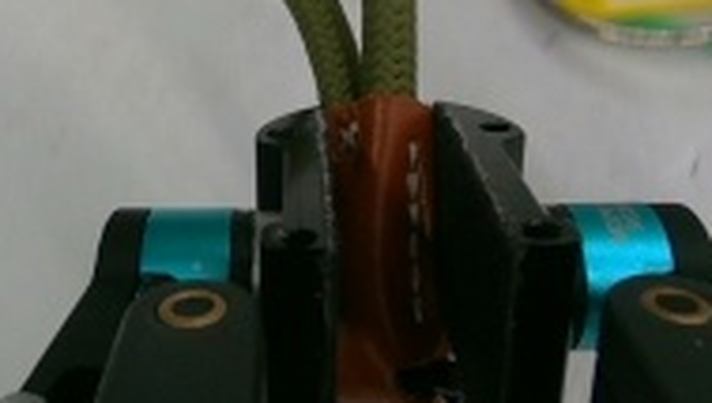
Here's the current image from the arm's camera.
Question: Which is nearest the camera out of the orange-brown leather wrap at (x=378, y=250) and the surface at (x=499, y=318)?
Answer: the surface at (x=499, y=318)

Question: Find the distance between the surface at (x=1, y=337) and the camera. A rough figure will do.
Answer: 189 millimeters

Question: Is the surface at (x=570, y=156) less than 300 millimeters out from the lens? Yes or no?
Answer: yes

Question: Depth reading at the surface at (x=548, y=47)? A rough figure will do.
Answer: 193 millimeters

Question: What distance is the surface at (x=691, y=133) from the camera at? A rough figure will do.
Answer: 184 millimeters

Question: Is the surface at (x=555, y=182) less than 430 millimeters from the camera? Yes or no?
Answer: yes

Question: i need the depth for the surface at (x=510, y=9)
A rough figure will do.
Answer: 197 millimeters

